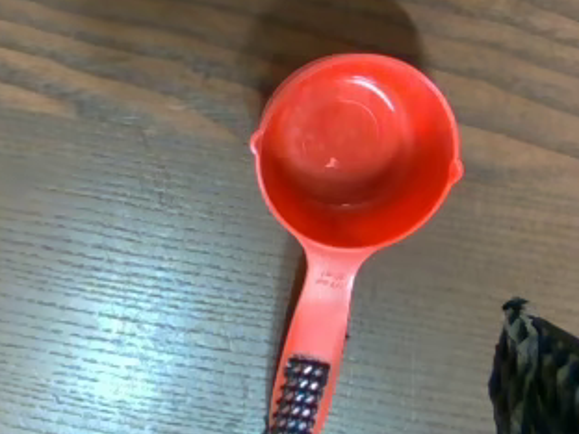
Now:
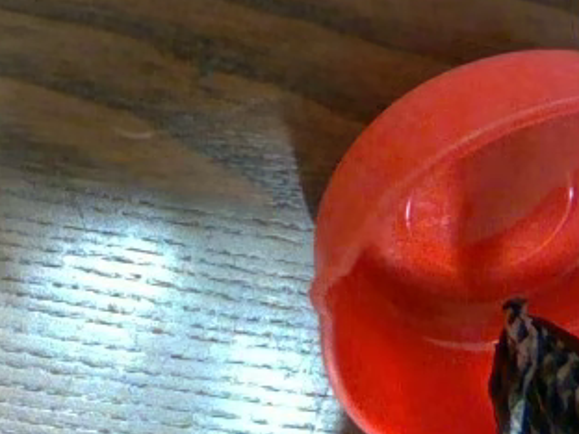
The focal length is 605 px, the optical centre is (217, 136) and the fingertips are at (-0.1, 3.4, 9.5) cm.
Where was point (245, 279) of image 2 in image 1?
[228, 184]
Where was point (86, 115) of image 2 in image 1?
[153, 98]
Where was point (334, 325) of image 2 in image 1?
[260, 160]
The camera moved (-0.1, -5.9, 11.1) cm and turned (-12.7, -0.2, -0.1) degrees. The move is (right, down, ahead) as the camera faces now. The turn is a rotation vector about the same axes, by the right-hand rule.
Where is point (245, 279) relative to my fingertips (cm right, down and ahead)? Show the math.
In image 1: (228, 184)
Lens distortion: small
With the camera's turn undone = (228, 184) rotated by (12.7, 0.2, 0.1) degrees = (230, 49)
Parallax in y = 49 − 279 = -230 px
Pixels from centre = 49 − 136 = -87 px
Depth = (focal length × move down − pixels from centre × move ahead) / parallax = (605 × (-5.9) − (-87) × 11.1) / (-230) = (-3569.5 − (-965.7)) / (-230) = -2603.8 / (-230) = 11.3 cm
Right of the camera = (x − centre x) × depth / focal length = (245 − 217) × 11.3 / 605 = 0.5 cm
Down from the camera = (y − centre y) × depth / focal length = (279 − 136) × 11.3 / 605 = 2.7 cm
From the fingertips = (right, down, depth) − fingertips = (0.5, 2.7, 11.3) − (-0.1, 3.4, 9.5) = (0.6, -0.7, 1.8) cm
Between the fingers? no
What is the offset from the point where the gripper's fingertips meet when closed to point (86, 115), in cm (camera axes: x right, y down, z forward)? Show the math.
In image 1: (153, 98)
Lens distortion: small
With the camera's turn undone = (153, 98) rotated by (12.7, 0.2, 0.1) degrees = (153, -41)
Parallax in y = -41 − 115 = -156 px
Pixels from centre = -41 − 136 = -177 px
Depth = (focal length × move down − pixels from centre × move ahead) / parallax = (605 × (-5.9) − (-177) × 11.1) / (-156) = (-3569.5 − (-1964.7)) / (-156) = -1604.8 / (-156) = 10.3 cm
Right of the camera = (x − centre x) × depth / focal length = (86 − 217) × 10.3 / 605 = -2.2 cm
Down from the camera = (y − centre y) × depth / focal length = (115 − 136) × 10.3 / 605 = -0.4 cm
From the fingertips = (right, down, depth) − fingertips = (-2.2, -0.4, 10.3) − (-0.1, 3.4, 9.5) = (-2.1, -3.8, 0.8) cm
Between the fingers? no
